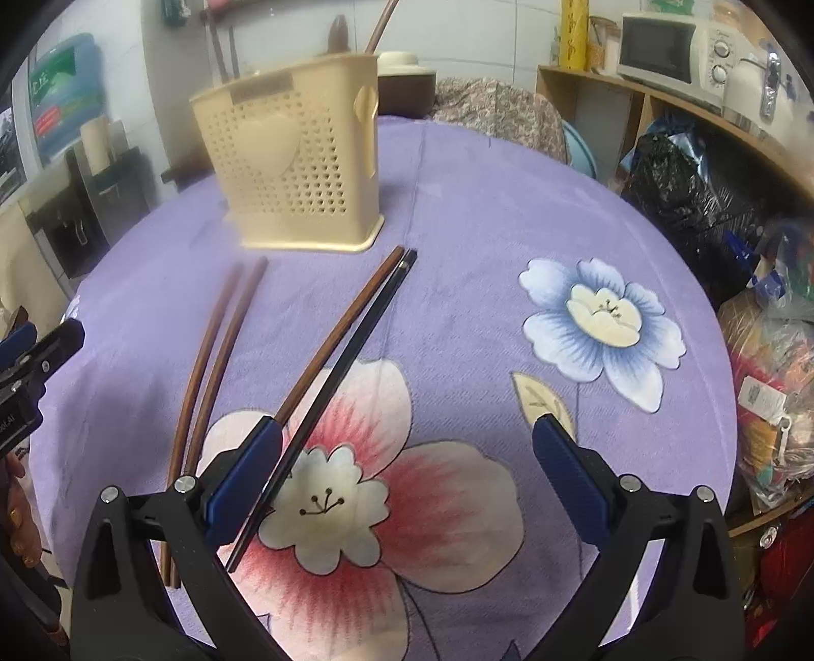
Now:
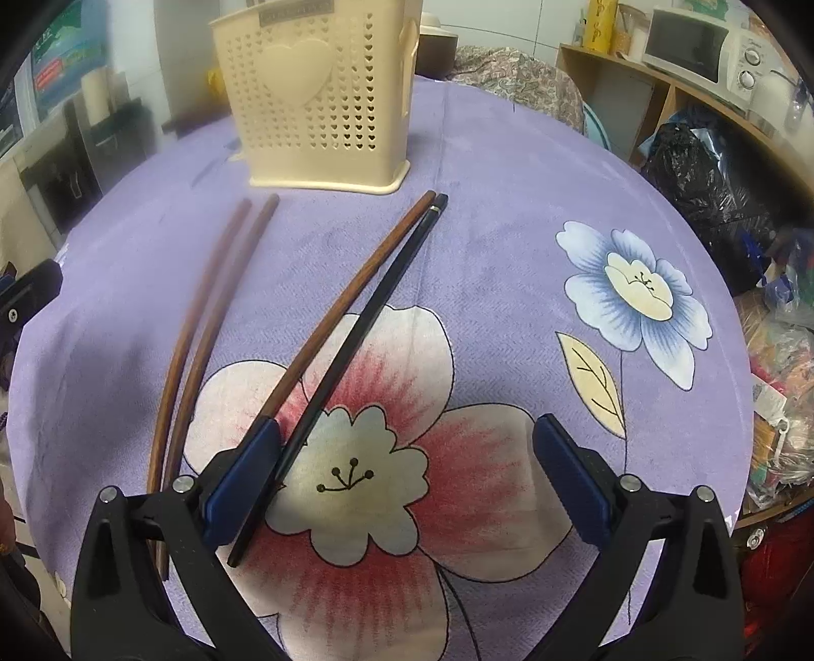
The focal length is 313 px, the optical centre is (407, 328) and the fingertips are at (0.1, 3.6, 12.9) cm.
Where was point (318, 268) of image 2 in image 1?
[299, 328]
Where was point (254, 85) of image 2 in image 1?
[235, 157]
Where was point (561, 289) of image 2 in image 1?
[519, 329]
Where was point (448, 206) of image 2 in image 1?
[417, 259]
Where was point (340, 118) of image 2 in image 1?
[312, 186]
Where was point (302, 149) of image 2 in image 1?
[283, 215]
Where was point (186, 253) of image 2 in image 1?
[189, 313]
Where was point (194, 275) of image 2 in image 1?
[197, 333]
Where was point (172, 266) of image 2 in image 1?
[177, 324]
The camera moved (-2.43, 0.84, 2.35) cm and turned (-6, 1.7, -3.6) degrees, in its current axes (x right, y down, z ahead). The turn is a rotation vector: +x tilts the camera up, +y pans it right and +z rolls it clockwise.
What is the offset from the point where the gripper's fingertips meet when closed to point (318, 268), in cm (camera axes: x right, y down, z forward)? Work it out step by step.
Match in image 1: (299, 328)
Lens distortion: small
Without the rotation = (299, 328) rotated by (6, -1.7, 3.6) degrees = (289, 288)
Parallax in x = 289 - 318 = -29 px
Pixels from centre = 289 - 407 = -118 px
Depth = (focal length · move right - pixels from centre · move ahead) / parallax = (313 · (-2.43) - (-118) · 2.35) / (-29) = (-760.59 - (-277.3)) / (-29) = -483.29 / (-29) = 16.7 cm
Right of the camera ≈ -4.9 cm
Down from the camera ≈ -3.4 cm
From the fingertips = (right, down, depth) - fingertips = (-4.9, -3.4, 16.7) - (0.1, 3.6, 12.9) = (-5.0, -7.0, 3.8) cm
If I closed now, would that point be between the fingertips? no
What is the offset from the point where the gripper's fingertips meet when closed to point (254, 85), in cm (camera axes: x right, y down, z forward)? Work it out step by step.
Match in image 1: (235, 157)
Lens distortion: too large to triangulate
Estimated depth ≈ 14.6 cm
Right of the camera ≈ -10.5 cm
Down from the camera ≈ -16.7 cm
From the fingertips = (right, down, depth) - fingertips = (-10.5, -16.7, 14.6) - (0.1, 3.6, 12.9) = (-10.6, -20.3, 1.7) cm
If I closed now, would that point be between the fingertips? no
